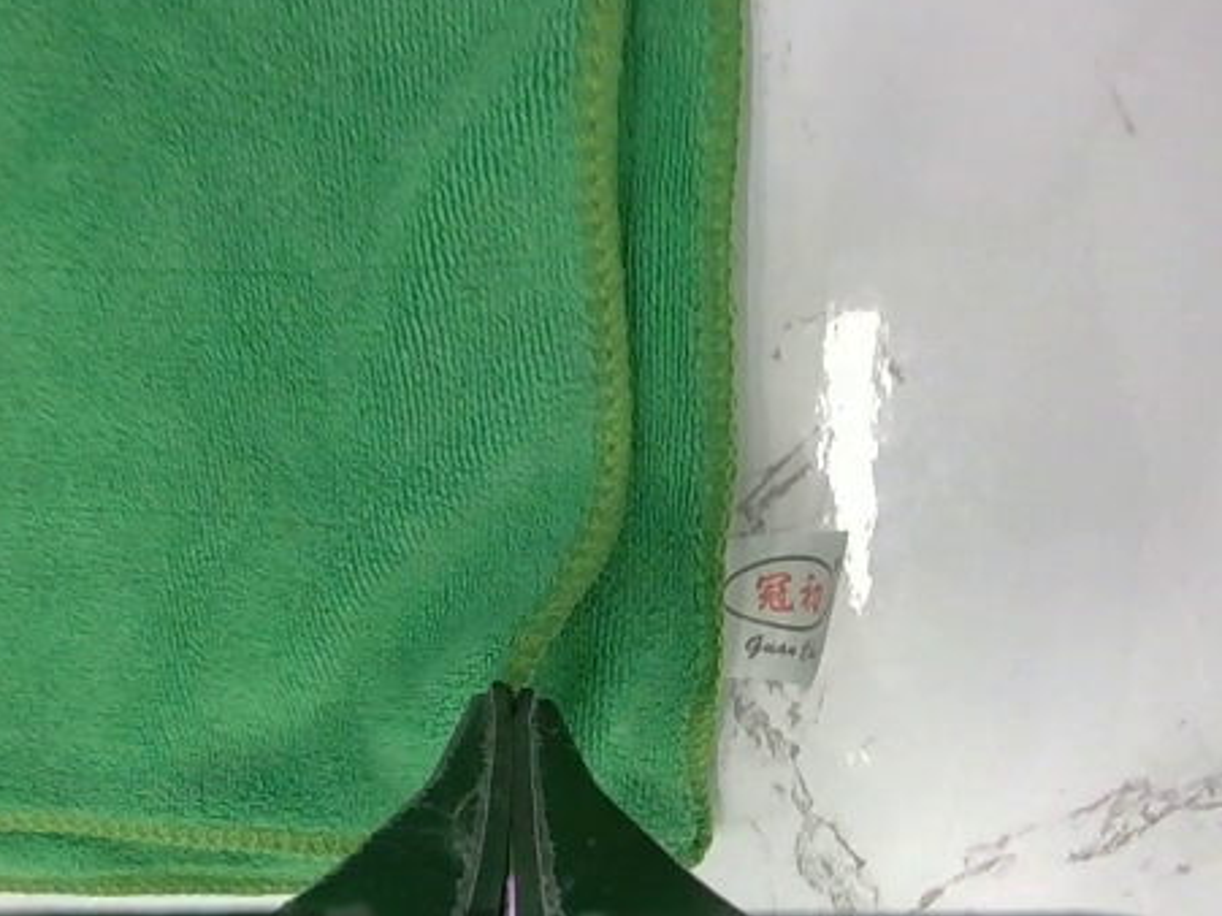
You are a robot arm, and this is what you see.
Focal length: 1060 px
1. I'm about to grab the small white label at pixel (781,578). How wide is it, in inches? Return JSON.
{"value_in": 0.7}
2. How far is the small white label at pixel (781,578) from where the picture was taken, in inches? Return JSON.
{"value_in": 6.7}
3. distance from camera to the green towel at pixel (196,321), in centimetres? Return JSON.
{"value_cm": 16.2}
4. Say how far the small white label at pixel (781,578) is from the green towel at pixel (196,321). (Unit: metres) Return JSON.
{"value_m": 0.100}
